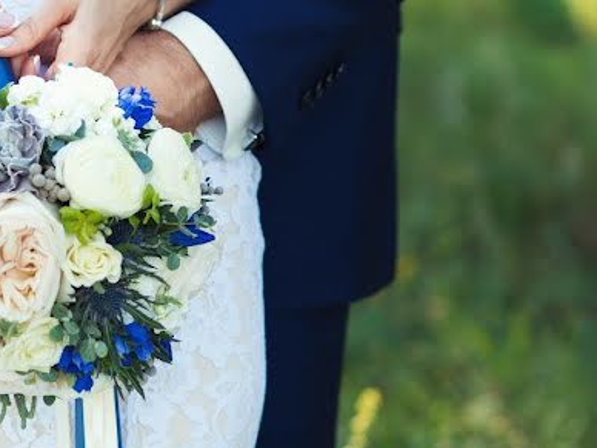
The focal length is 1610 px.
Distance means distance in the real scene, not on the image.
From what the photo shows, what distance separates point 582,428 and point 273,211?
7.09 feet

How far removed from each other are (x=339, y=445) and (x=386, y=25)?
2.17 meters

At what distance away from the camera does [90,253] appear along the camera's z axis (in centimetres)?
162

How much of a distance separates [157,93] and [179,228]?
274 millimetres

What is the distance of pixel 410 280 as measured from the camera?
5.20 meters

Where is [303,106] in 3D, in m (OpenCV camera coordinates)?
(0.01, -0.15, 2.06)

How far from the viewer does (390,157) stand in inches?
96.2

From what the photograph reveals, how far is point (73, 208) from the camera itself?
5.28 ft

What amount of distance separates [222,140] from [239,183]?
74 mm

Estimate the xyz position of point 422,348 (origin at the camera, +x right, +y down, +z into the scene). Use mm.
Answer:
(361, 364, 4767)

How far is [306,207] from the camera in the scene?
230 centimetres

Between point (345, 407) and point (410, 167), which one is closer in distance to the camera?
point (345, 407)

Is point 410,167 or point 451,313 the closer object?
point 451,313

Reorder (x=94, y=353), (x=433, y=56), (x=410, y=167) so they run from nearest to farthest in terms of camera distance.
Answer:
1. (x=94, y=353)
2. (x=410, y=167)
3. (x=433, y=56)

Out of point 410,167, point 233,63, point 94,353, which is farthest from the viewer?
point 410,167

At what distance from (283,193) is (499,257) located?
2.96 metres

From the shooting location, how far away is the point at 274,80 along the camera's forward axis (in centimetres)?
198

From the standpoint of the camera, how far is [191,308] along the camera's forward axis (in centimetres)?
200

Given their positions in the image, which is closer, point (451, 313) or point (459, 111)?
point (451, 313)

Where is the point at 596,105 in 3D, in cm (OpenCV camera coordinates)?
(116, -46, 635)

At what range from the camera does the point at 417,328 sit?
5.00 meters

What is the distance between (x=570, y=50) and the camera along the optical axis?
300 inches

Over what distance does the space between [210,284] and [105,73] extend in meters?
0.31
